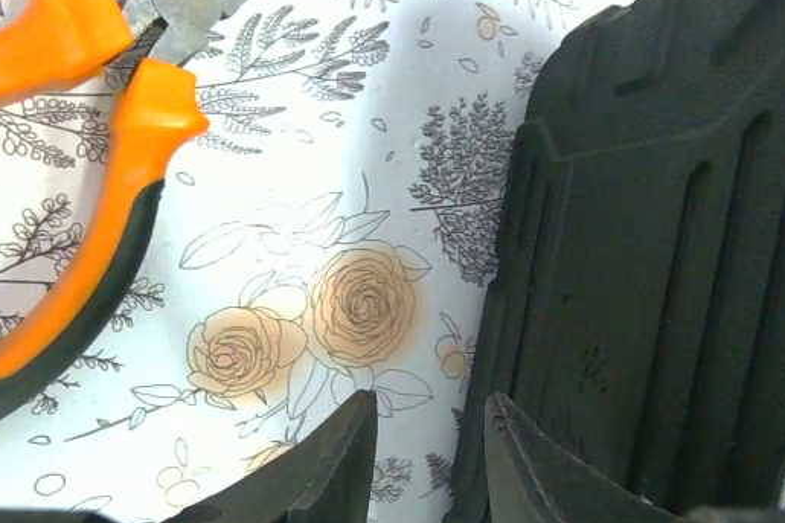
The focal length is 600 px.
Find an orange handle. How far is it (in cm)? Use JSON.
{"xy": [159, 115], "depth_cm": 12.6}
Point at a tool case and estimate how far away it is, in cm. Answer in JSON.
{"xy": [704, 313], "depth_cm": 12.0}
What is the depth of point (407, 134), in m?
0.18
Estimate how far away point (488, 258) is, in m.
0.21
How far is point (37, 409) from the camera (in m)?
0.14
